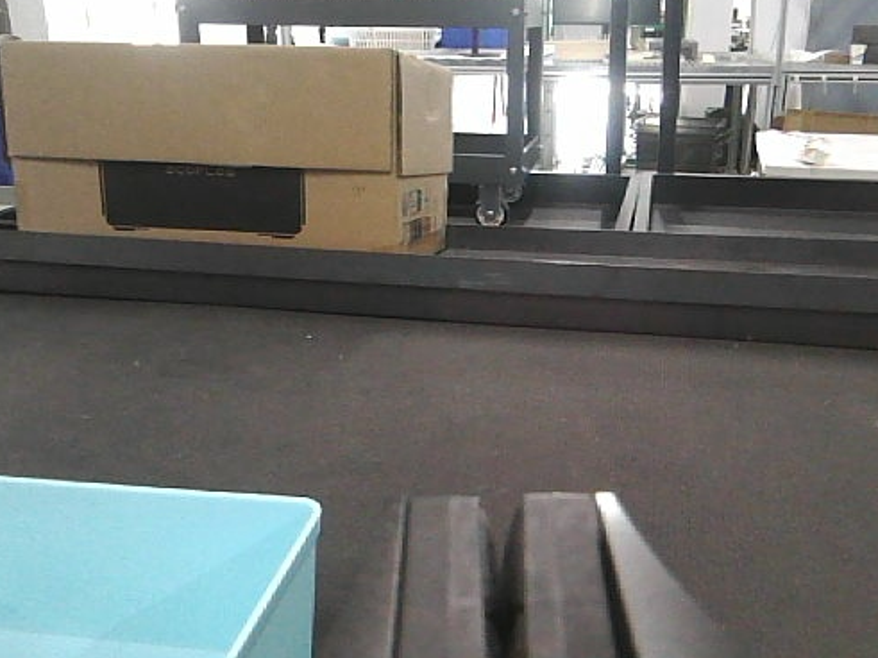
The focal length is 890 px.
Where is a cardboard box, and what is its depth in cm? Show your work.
Position in the image: (254, 143)
Edges: (8, 134), (451, 153)
Span in the image = √((451 - 8)² + (153 - 134)²) = 443 px
Physical span ≈ 53.8 cm
Distance from the camera = focal length × physical span / span in the image = 890 × 53.8 / 443 = 108.1 cm
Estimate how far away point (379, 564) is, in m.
0.098
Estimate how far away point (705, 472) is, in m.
0.692
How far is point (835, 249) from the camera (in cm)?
122.0
